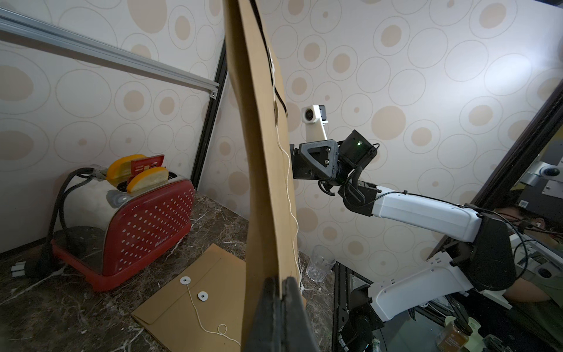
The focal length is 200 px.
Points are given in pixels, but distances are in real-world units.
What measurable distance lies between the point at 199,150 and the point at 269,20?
1.845ft

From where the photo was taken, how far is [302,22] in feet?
2.301

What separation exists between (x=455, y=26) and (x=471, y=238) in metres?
0.586

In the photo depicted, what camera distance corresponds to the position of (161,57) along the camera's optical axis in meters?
0.576

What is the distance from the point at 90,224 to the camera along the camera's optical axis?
386mm

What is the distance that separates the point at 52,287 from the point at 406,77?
40.52 inches

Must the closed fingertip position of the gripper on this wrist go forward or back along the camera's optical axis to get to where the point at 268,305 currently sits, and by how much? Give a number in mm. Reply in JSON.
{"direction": "back", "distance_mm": 21}

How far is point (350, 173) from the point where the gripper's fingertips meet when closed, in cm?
37.8

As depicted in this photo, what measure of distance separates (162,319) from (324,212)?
23.69 inches

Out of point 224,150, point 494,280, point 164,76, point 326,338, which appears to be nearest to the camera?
point 494,280

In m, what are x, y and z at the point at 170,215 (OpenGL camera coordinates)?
(-0.280, -0.095, -0.508)

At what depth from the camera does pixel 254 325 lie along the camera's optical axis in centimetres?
6.7

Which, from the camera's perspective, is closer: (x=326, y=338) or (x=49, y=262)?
(x=49, y=262)

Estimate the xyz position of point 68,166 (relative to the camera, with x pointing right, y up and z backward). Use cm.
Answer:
(-51.3, 2.3, -47.9)

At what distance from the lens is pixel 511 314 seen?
1060 millimetres

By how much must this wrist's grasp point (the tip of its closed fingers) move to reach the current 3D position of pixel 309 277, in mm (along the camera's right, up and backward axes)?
(105, -278, -587)

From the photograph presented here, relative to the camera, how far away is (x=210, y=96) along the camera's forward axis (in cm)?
82.1

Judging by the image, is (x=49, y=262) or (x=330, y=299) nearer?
(x=49, y=262)

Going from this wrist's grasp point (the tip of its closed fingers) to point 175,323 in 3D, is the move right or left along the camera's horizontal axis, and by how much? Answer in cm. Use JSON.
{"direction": "left", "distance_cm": 21.6}

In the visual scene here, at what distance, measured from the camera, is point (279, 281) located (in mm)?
89

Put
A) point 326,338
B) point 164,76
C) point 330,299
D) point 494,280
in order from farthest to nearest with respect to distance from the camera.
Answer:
1. point 330,299
2. point 164,76
3. point 326,338
4. point 494,280

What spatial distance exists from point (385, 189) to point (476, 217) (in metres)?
0.155

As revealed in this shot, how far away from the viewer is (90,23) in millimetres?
409

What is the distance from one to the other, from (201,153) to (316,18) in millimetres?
672

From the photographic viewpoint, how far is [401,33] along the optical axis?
620mm

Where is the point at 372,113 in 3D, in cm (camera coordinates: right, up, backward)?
(32.7, 20.3, -68.7)

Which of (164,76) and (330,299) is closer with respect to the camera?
(164,76)
